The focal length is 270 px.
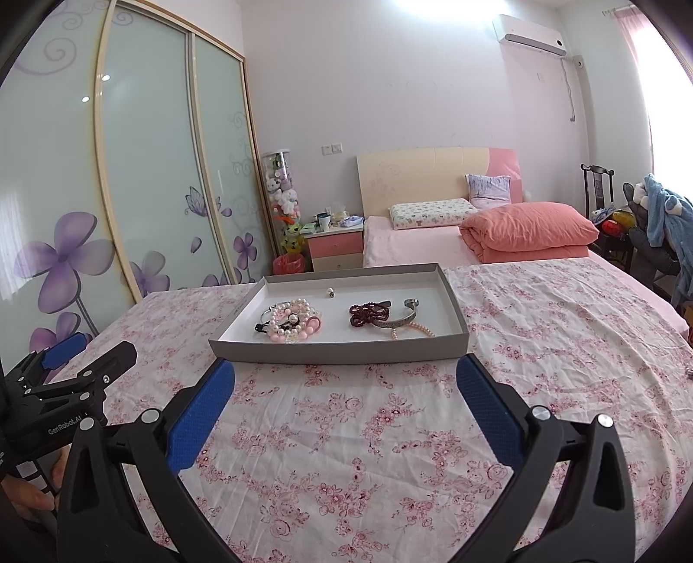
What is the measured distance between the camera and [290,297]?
480 mm

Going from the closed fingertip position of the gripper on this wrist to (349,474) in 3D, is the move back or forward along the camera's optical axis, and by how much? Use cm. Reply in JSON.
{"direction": "forward", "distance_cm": 4.6}

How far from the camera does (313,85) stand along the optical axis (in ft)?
6.229

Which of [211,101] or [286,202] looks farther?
[286,202]

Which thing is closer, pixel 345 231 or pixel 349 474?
pixel 349 474

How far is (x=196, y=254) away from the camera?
1.408m

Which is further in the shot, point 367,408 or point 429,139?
point 429,139

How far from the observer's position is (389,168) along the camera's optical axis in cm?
209.9

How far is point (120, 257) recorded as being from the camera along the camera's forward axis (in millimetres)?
789

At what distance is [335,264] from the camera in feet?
7.151

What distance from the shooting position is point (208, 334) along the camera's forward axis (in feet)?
1.329

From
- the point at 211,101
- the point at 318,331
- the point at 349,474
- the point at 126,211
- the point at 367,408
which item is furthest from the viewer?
the point at 211,101

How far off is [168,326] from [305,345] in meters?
0.343

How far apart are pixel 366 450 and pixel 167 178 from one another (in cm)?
153.4

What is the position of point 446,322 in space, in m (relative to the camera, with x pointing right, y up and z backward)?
(0.137, -0.056, -0.342)

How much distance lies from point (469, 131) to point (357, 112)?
3.342 feet

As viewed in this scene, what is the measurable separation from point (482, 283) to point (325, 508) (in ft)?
1.356

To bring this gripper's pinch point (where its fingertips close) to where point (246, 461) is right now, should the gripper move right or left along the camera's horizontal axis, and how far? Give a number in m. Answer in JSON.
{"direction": "left", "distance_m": 0.092}

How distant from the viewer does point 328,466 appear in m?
0.185

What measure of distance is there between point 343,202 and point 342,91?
1042 millimetres

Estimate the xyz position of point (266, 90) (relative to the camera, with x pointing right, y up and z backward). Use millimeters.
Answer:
(-737, 1757, -1927)

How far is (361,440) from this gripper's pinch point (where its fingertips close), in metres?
0.130

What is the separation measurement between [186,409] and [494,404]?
102mm

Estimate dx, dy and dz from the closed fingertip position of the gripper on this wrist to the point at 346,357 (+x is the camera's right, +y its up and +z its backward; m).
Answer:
(-0.001, -0.050, -0.166)

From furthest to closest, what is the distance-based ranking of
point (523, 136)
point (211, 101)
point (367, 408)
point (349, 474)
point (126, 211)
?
point (523, 136), point (211, 101), point (126, 211), point (367, 408), point (349, 474)

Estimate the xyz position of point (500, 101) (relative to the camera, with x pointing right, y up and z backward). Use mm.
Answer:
(1432, 1668, -1759)

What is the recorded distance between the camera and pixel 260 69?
182.7 centimetres
